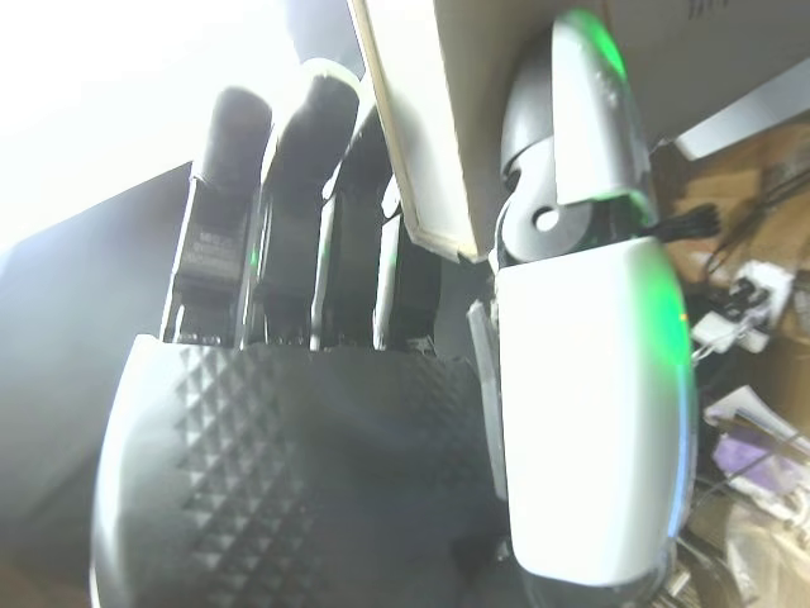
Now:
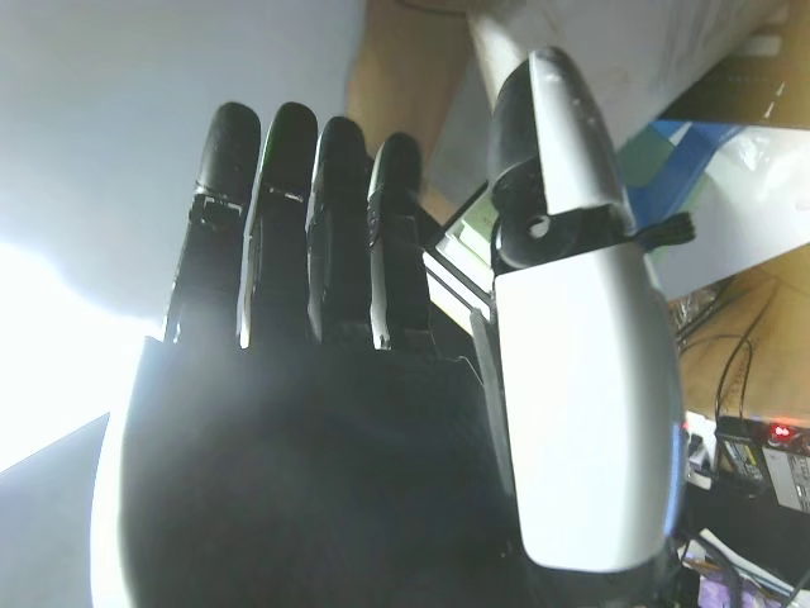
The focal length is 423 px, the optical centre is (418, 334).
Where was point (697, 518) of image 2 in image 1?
[738, 377]
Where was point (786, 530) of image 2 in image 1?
out of view
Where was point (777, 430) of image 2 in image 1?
out of view
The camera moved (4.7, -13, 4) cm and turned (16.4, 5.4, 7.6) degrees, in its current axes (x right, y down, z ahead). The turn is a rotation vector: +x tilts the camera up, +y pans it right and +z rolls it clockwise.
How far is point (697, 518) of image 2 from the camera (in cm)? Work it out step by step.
In image 1: (738, 377)
Lens distortion: too large to triangulate
Depth ≈ 90.9 cm
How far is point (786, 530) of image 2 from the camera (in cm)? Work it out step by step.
In image 1: out of view, so can't triangulate
Depth ≈ 76.4 cm
